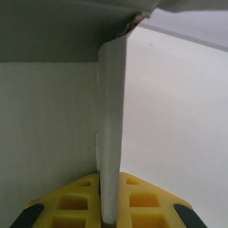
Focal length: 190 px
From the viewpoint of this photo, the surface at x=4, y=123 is 0.08 metres away.
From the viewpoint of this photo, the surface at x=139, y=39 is 0.45 metres away.
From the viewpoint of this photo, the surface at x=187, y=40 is 0.44 metres away.
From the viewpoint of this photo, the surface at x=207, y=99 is 0.35 metres away.
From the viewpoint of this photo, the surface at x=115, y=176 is 0.06 metres away.
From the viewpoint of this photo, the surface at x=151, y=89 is 0.37 metres away.
